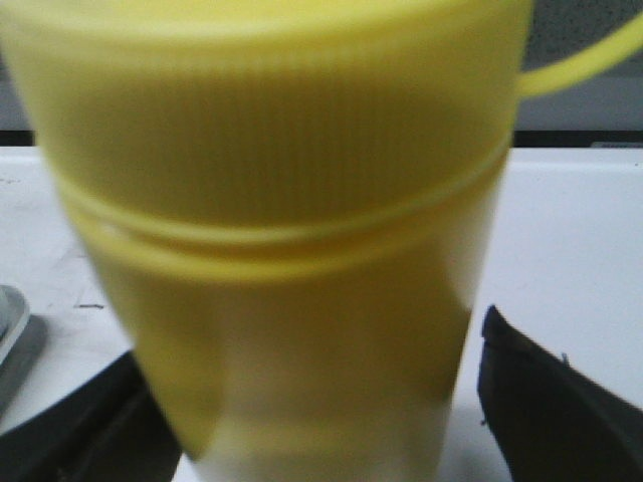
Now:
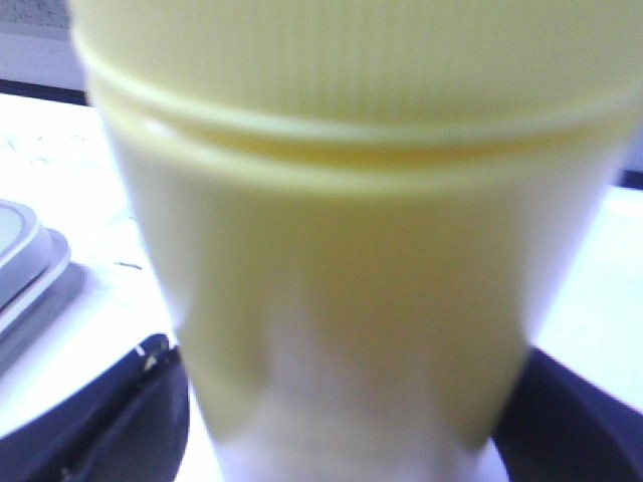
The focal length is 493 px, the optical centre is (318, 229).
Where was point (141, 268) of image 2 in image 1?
[102, 307]
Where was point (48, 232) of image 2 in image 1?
[2, 289]
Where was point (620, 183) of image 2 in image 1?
[536, 145]
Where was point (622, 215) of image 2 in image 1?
[542, 175]
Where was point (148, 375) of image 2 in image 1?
on the gripper
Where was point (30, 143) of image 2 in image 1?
out of view
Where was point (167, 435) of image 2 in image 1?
on the gripper
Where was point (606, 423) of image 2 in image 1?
on the gripper
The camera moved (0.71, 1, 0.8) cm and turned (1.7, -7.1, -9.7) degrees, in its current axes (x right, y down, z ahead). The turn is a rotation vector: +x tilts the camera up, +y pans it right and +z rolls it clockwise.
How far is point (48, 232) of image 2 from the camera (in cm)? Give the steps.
In image 1: (2, 289)
Lens distortion: small
With the camera's turn undone = (2, 289) rotated by (-1.7, 7.1, 9.7) degrees = (75, 254)
Disparity in x = 75 - 48 = 27 px
Pixels from centre = 75 - 318 = -243 px
Depth = (focal length * move right - pixels from centre * move ahead) / disparity = (493 * 0.71 - (-243) * 0.8) / 27 = (350.03 - (-194.4)) / 27 = 544.43 / 27 = 20.2 cm
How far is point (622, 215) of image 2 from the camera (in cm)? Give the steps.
In image 1: (542, 175)
Lens distortion: small
With the camera's turn undone = (542, 175) rotated by (-1.7, 7.1, 9.7) degrees = (625, 233)
Disparity in y = 233 - 215 = 18 px
Pixels from centre = 233 - 229 = 4 px
Depth = (focal length * move down - pixels from centre * move ahead) / disparity = (493 * 1 - 4 * 0.8) / 18 = (493 - 3.2) / 18 = 489.8 / 18 = 27.2 cm
